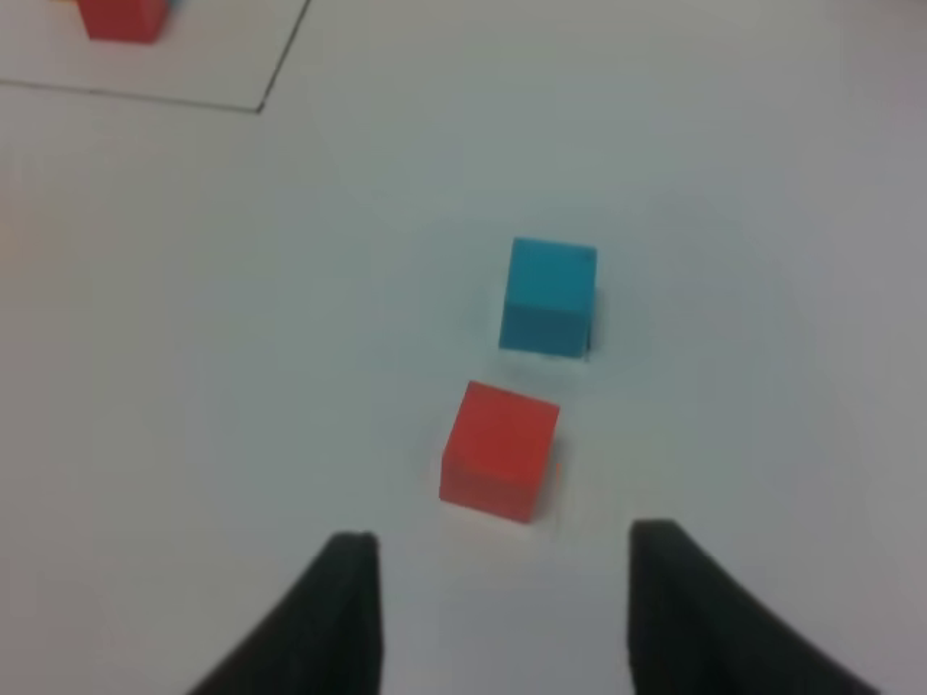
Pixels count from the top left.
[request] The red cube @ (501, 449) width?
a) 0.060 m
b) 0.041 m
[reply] b
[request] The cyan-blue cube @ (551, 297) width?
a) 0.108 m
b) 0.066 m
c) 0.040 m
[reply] c
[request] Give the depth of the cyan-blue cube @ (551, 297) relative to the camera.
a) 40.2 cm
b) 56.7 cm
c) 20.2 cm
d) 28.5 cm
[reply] a
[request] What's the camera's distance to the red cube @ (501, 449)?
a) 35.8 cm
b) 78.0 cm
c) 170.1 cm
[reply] a
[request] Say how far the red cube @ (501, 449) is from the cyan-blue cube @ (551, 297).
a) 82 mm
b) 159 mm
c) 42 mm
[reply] a
